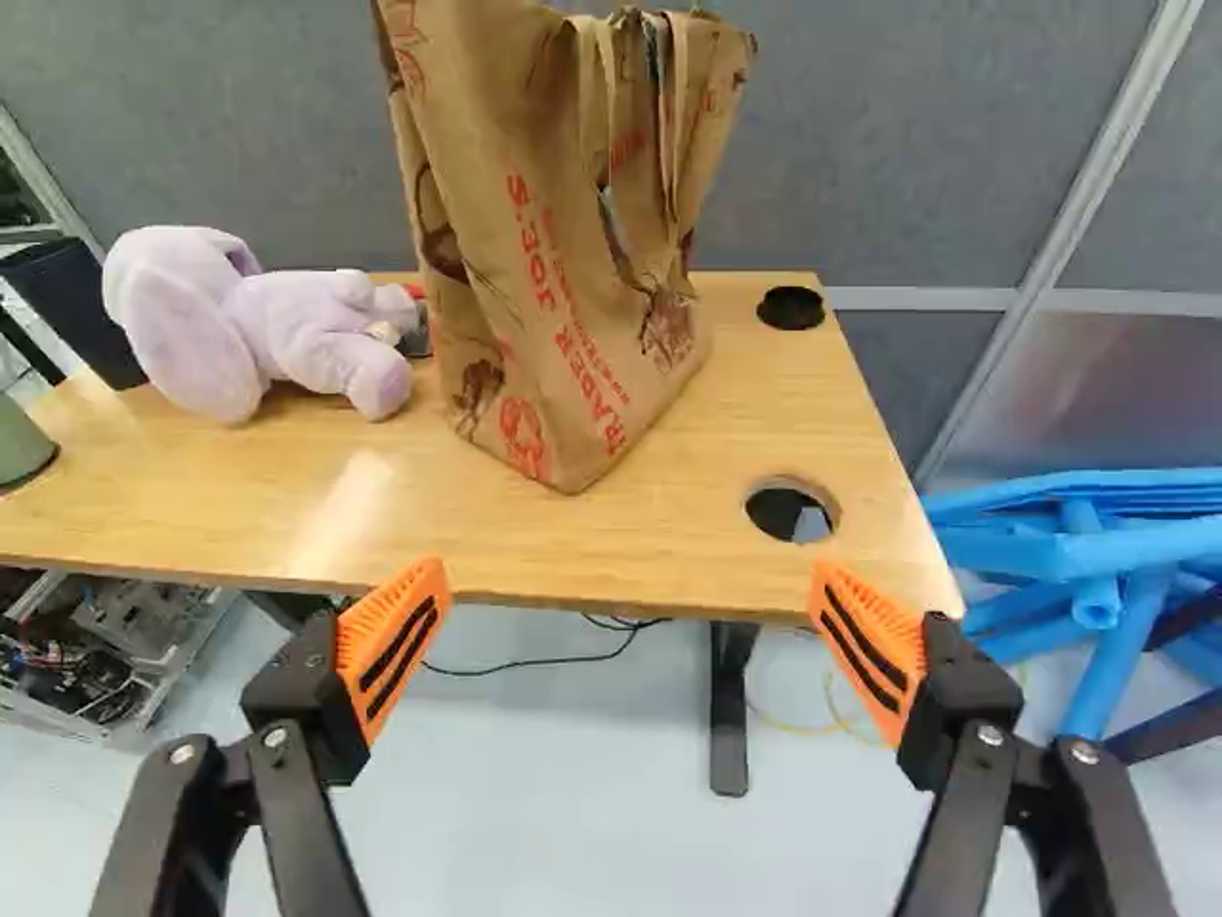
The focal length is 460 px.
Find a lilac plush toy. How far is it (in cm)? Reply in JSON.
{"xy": [218, 329], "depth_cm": 44.4}
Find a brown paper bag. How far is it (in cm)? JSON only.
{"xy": [562, 138], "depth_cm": 29.8}
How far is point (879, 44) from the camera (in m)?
0.554
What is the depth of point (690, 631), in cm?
107.5
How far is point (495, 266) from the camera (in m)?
0.289
